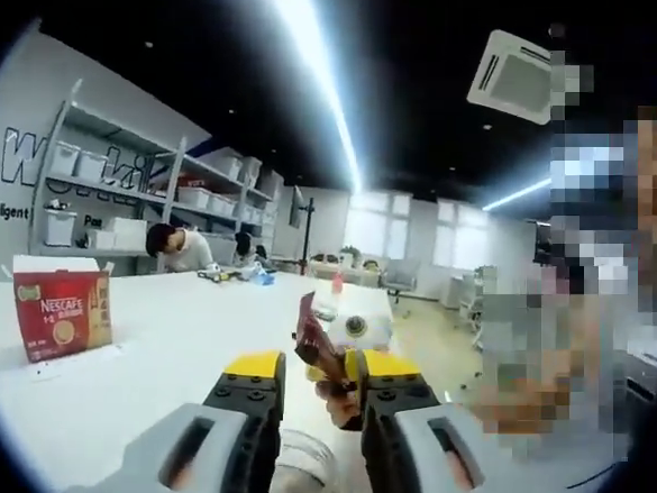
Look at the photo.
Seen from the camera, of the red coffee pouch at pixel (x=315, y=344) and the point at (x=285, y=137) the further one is the point at (x=285, y=137).
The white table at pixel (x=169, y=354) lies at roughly 0.4 m from the camera.
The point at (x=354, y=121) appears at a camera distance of 2.7 m.
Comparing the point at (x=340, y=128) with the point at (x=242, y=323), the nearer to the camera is the point at (x=242, y=323).
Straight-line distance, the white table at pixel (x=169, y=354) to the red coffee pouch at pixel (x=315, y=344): 0.5 m.
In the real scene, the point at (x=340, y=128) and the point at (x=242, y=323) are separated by 2.7 m, point to point.
